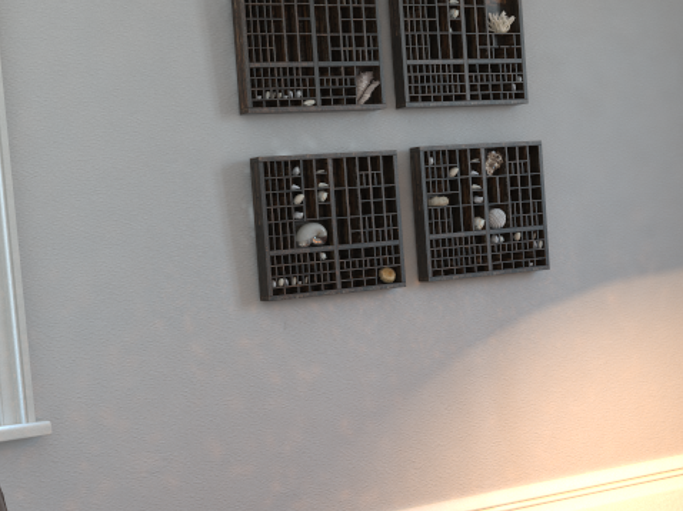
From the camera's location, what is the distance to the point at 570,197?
4.26 metres

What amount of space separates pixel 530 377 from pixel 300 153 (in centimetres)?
107

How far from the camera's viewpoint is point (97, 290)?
3415 mm

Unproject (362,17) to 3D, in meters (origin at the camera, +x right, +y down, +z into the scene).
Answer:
(0.06, -0.71, 3.81)

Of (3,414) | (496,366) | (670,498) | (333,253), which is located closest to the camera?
(3,414)

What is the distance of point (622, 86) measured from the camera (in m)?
4.40

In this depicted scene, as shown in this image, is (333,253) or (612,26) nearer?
(333,253)

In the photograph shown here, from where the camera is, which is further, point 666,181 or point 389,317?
point 666,181

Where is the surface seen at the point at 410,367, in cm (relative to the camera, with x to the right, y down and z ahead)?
(21, 34, 391)

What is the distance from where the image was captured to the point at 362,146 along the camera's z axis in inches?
152

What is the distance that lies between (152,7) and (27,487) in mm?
1368

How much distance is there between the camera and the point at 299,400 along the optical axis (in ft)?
12.2

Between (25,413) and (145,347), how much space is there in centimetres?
39

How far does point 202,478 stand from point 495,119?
1504 millimetres

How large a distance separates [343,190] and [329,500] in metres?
0.92

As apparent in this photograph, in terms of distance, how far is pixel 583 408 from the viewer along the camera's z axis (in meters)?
4.23

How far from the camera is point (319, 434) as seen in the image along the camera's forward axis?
3732 millimetres

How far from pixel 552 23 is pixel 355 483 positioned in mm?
1658

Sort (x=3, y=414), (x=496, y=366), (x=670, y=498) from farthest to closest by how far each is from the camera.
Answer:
(x=670, y=498)
(x=496, y=366)
(x=3, y=414)

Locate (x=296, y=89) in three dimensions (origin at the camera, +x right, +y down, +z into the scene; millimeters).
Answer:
(-133, -486, 3712)

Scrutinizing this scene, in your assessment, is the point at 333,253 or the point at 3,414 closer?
the point at 3,414

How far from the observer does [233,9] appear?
3644 millimetres

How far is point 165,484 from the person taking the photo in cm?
348
